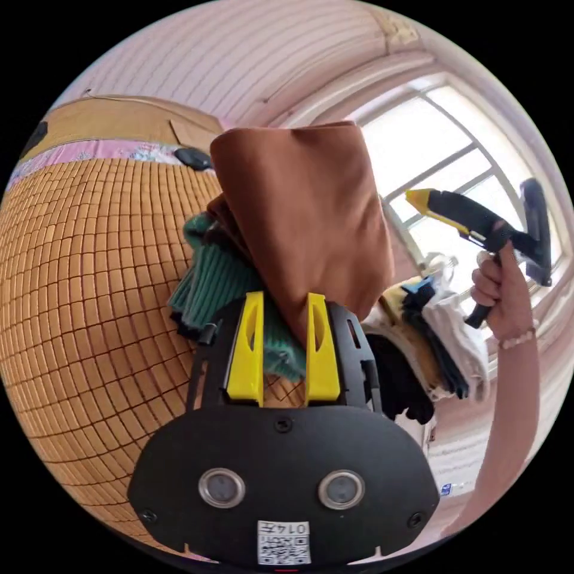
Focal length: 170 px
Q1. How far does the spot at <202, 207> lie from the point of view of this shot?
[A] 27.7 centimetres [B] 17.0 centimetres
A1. A

